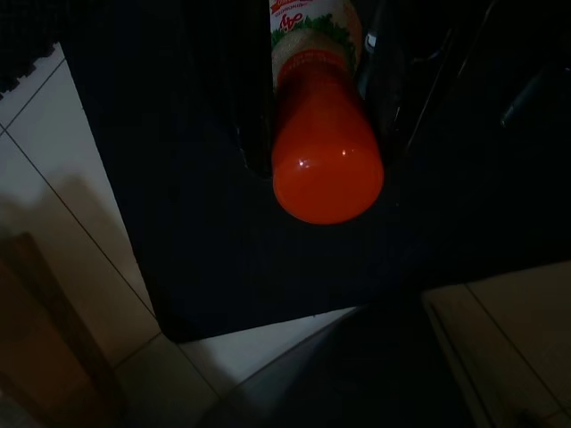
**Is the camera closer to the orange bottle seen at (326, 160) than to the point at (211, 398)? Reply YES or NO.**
YES

